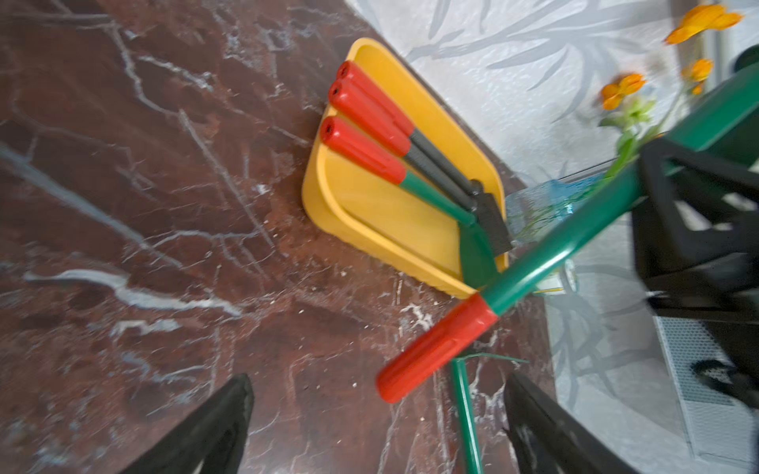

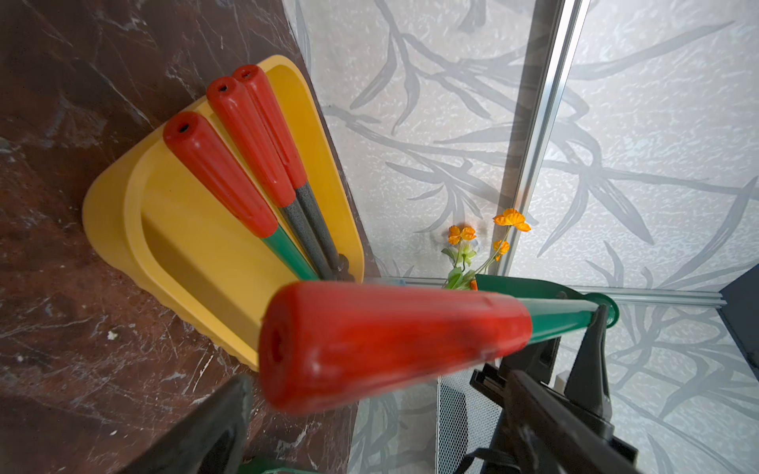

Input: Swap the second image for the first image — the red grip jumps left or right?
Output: right
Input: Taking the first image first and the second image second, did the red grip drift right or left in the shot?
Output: left
